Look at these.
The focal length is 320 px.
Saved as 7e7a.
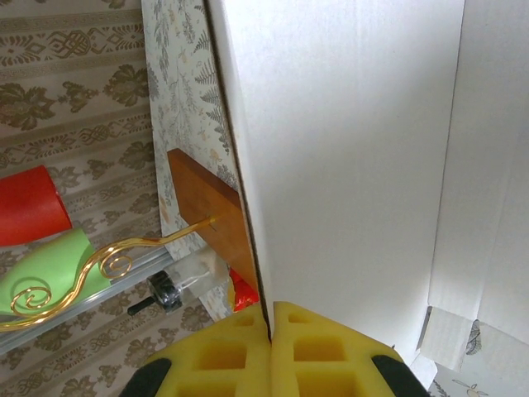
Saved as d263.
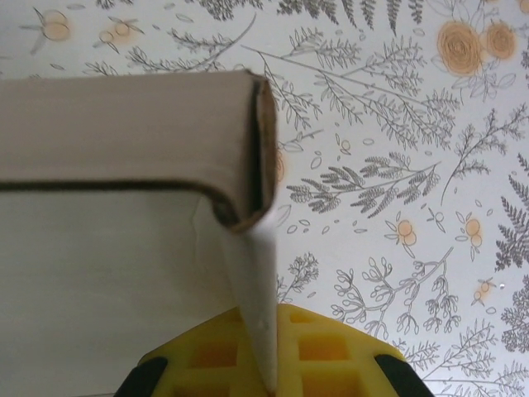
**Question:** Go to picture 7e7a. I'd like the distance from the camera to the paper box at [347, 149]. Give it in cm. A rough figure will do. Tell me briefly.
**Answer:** Approximately 11 cm.

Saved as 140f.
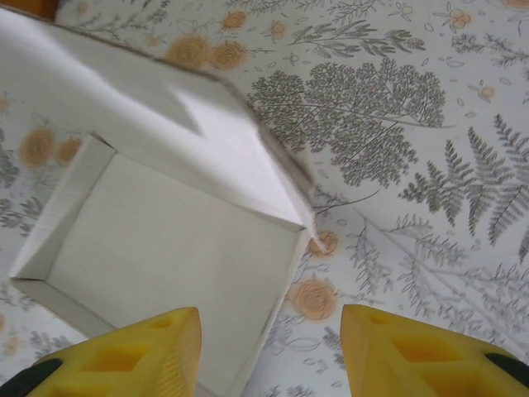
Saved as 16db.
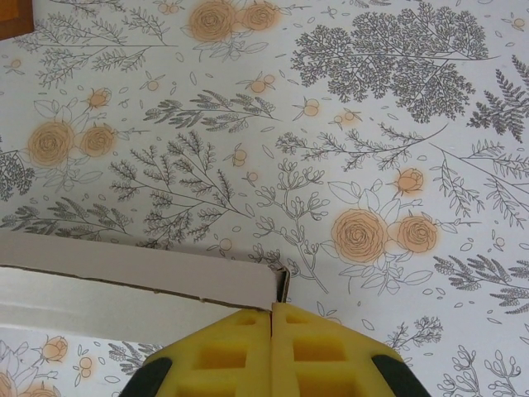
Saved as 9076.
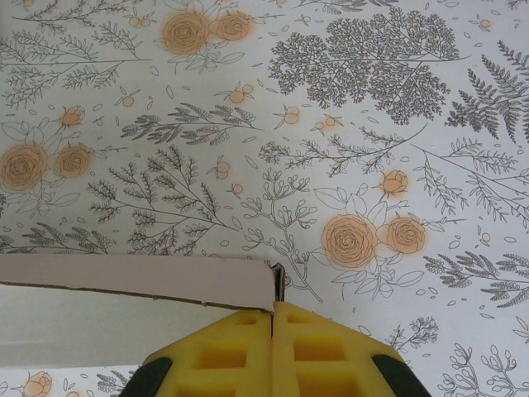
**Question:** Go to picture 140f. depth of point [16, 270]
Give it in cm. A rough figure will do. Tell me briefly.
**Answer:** The depth is 25 cm.

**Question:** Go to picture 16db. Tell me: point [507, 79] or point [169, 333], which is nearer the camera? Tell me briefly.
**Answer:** That's point [169, 333].

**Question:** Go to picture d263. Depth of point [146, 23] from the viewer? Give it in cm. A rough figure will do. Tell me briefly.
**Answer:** It's 17 cm away.

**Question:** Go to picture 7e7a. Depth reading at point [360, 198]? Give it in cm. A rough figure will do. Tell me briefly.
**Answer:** Around 12 cm.

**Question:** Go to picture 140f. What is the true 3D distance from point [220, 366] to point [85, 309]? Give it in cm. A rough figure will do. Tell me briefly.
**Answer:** The distance is about 12 cm.

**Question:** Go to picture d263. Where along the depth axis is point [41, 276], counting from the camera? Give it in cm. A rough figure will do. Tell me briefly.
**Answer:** I'd say 14 cm.

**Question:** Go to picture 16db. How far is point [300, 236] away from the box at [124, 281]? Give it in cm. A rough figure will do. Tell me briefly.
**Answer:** Around 15 cm.

